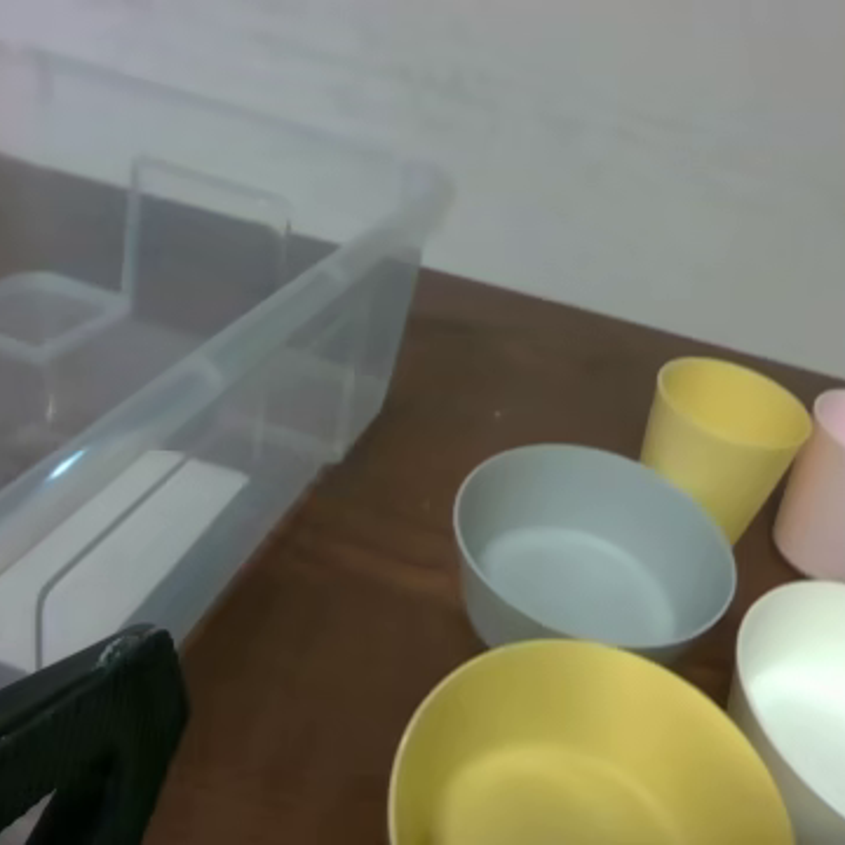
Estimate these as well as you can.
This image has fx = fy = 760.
Is the yellow bowl at <571, 749> closer to the image's left edge than to its right edge? Answer: no
Relative to the grey bowl at <597, 552>, is the camera's pointing error a leftward one? Answer: yes
Hand placement for shoving the yellow cup at <733, 442> away from the gripper: right or left side of it, from the camera's view? Answer: left
From the camera's view, which way would the yellow cup at <733, 442> have to be slid to move it toward the gripper, right or left? Answer: left
If I flick the yellow bowl at <571, 749> sideways toward whichever left-or-right border of the image is closest, does it go right or left? Answer: right
